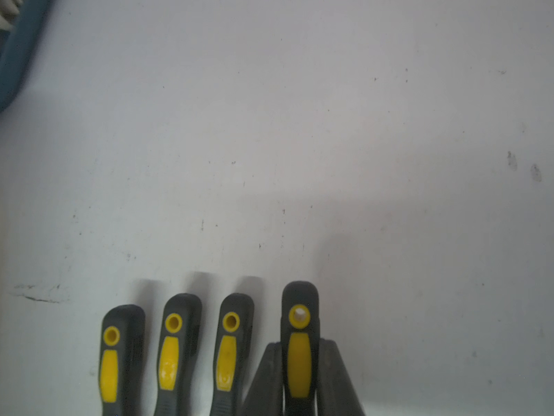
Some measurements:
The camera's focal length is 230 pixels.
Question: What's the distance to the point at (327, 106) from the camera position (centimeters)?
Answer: 15.2 centimeters

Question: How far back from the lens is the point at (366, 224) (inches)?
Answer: 5.1 inches

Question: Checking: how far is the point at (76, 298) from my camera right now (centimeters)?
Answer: 13.3 centimeters

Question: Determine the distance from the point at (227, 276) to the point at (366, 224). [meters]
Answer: 0.083 meters

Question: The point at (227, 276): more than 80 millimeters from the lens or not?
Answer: yes

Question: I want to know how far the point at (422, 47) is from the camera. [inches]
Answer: 6.2 inches

